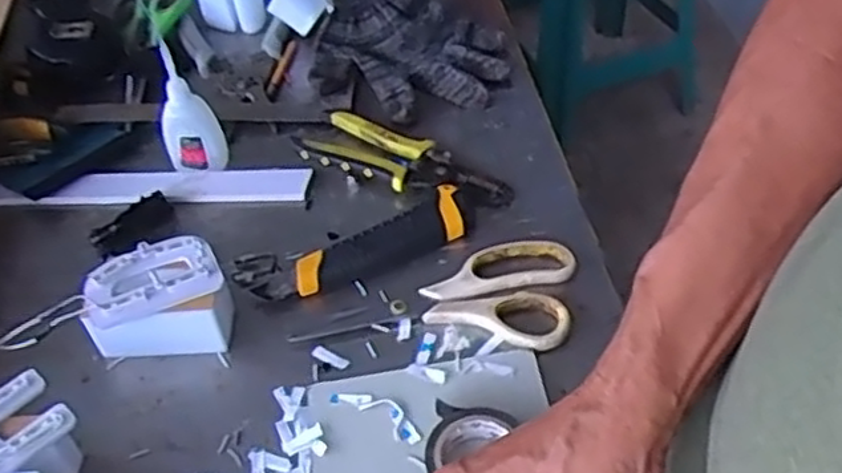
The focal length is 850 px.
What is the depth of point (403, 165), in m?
0.643
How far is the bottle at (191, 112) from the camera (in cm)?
64.6
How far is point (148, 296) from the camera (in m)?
0.528
